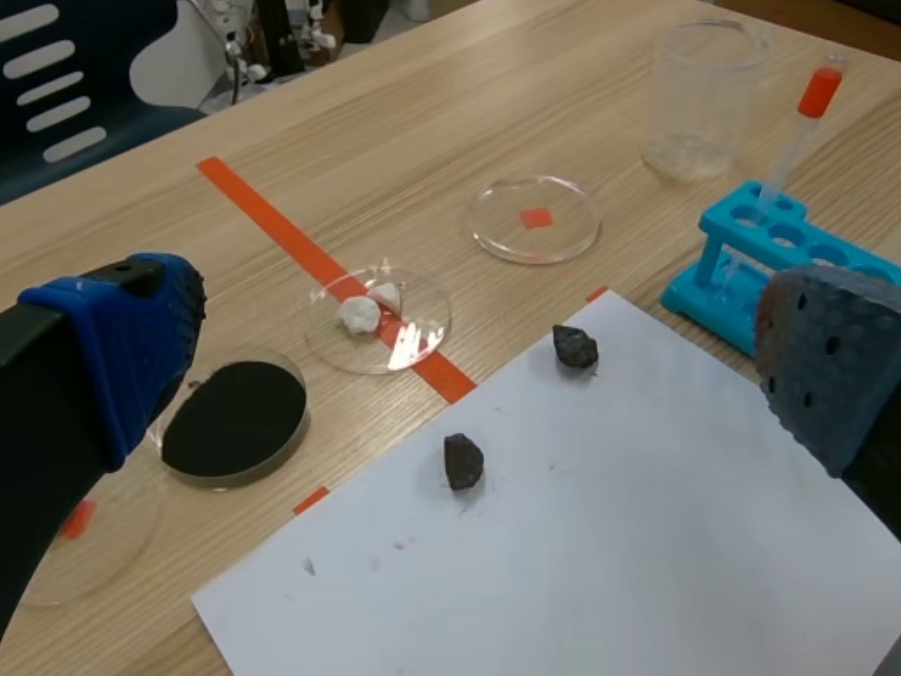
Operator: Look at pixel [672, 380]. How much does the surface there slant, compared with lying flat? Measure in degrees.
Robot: 0
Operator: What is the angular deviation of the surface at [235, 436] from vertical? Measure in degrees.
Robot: 87
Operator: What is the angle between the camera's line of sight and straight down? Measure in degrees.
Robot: 41
